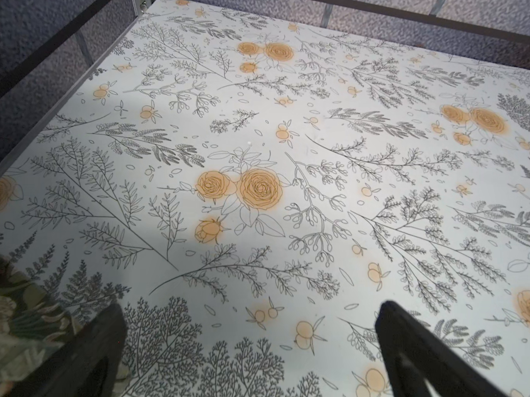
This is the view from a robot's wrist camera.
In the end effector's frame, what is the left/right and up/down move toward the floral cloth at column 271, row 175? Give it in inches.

right 1 inch / down 1 inch

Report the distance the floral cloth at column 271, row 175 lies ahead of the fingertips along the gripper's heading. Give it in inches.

about 6 inches

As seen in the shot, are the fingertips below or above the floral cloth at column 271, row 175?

below

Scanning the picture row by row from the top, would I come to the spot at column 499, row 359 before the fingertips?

no

